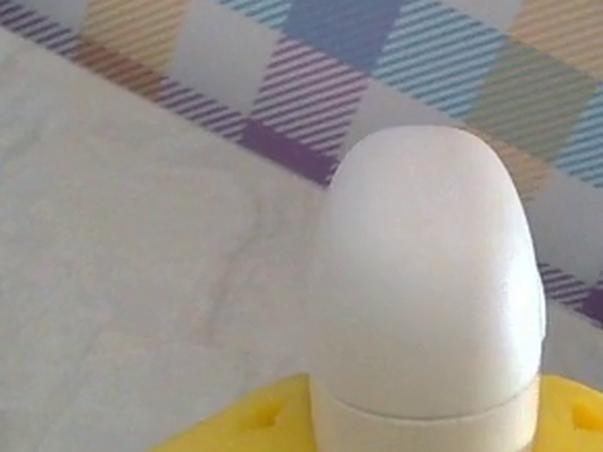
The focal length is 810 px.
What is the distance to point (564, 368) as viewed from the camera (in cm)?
58.7

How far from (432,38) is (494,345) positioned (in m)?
0.628

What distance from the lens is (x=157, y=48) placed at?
75.0cm

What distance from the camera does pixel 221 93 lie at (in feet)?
2.466

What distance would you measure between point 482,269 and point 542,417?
22mm

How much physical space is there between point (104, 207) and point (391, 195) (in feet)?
1.688

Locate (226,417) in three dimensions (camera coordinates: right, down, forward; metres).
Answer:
(-0.007, 0.018, 0.082)

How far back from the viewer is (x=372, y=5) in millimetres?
666

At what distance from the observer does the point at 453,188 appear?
2.68 inches

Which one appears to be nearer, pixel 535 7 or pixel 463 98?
pixel 535 7

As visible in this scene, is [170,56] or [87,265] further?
[170,56]

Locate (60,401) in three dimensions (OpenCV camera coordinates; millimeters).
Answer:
(-117, 86, 436)

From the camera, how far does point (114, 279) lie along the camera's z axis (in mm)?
515

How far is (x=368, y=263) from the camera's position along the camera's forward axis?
6.6 cm

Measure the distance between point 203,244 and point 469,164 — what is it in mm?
503

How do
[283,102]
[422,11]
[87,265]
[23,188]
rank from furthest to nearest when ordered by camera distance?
1. [283,102]
2. [422,11]
3. [23,188]
4. [87,265]

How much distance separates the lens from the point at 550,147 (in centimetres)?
67.2

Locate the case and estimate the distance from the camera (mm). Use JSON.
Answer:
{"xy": [418, 314], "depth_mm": 63}
